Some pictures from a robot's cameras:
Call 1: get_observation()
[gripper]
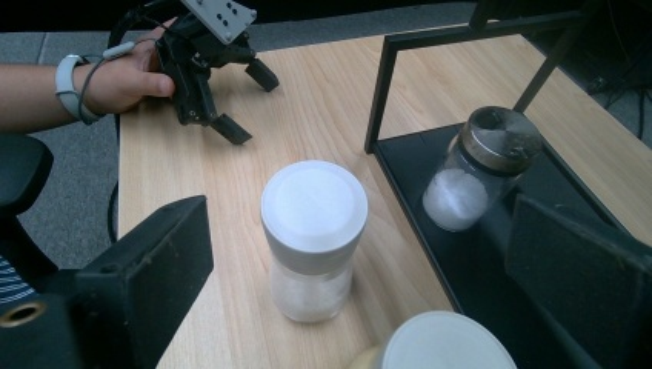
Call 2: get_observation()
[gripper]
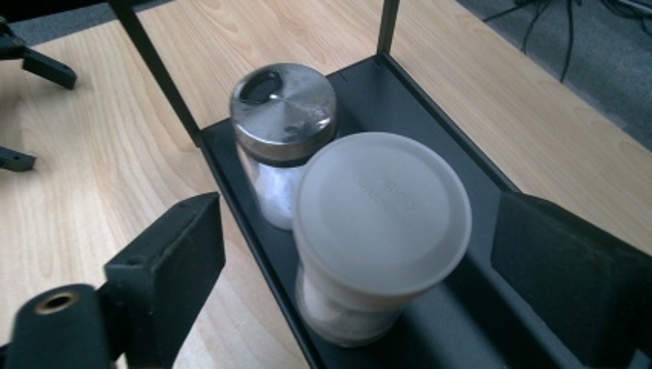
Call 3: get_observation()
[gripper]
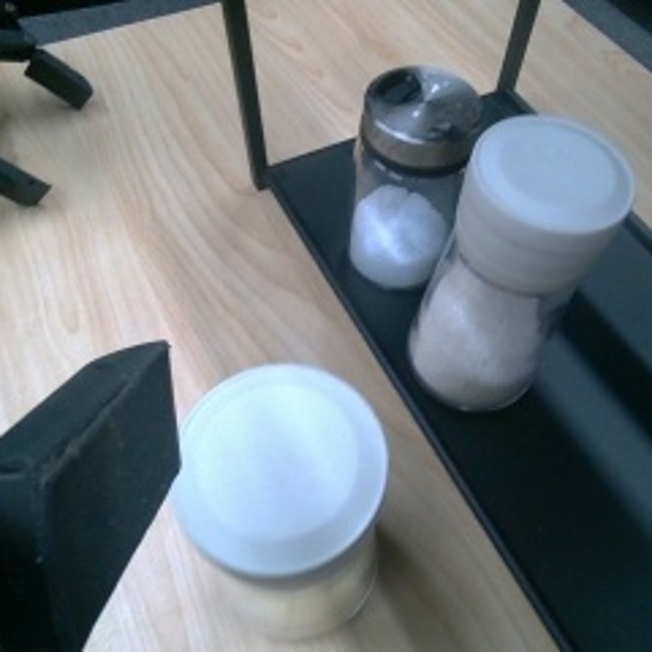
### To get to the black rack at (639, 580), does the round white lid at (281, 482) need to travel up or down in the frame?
Down

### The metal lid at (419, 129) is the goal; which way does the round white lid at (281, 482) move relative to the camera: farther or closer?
Farther

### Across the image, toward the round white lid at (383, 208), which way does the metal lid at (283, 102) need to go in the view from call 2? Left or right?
Right

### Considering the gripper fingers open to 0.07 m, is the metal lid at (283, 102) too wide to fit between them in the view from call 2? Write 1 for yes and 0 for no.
0

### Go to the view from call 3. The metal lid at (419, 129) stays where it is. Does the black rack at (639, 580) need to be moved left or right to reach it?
Left

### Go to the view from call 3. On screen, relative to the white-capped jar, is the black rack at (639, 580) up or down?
Down

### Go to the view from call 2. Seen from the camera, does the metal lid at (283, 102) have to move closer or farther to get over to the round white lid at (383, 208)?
Closer

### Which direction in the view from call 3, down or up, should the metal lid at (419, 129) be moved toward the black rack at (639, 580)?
Down

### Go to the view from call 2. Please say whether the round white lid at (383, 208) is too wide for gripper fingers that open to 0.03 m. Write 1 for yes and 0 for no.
1

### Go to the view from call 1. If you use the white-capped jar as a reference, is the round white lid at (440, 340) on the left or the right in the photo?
Right

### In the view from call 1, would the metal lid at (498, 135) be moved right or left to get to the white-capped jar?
Left

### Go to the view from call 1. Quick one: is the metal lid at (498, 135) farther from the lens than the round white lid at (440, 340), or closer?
Farther

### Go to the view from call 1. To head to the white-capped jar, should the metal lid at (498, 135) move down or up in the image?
Down

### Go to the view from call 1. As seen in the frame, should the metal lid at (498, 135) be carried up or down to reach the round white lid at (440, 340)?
Down

